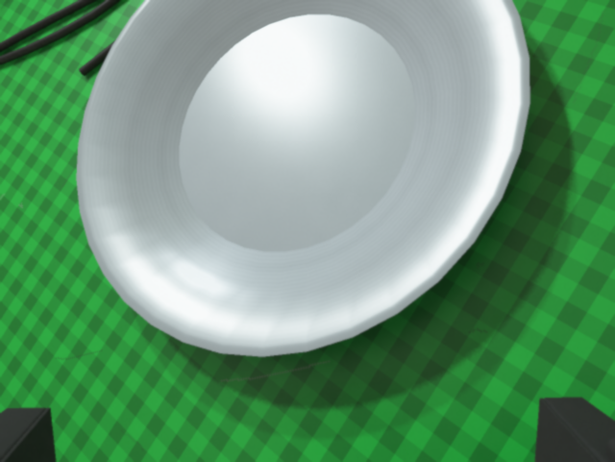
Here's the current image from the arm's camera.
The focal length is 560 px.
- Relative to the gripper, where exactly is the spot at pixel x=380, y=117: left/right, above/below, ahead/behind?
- right by 3.0 centimetres, up by 6.7 centimetres and forward by 9.5 centimetres
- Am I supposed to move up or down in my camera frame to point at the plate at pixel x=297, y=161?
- up
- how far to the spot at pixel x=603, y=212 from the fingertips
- around 11.4 centimetres
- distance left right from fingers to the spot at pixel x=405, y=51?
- right by 3.9 centimetres
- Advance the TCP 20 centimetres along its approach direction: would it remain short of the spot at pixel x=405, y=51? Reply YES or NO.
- NO
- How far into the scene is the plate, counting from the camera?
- around 20.3 centimetres
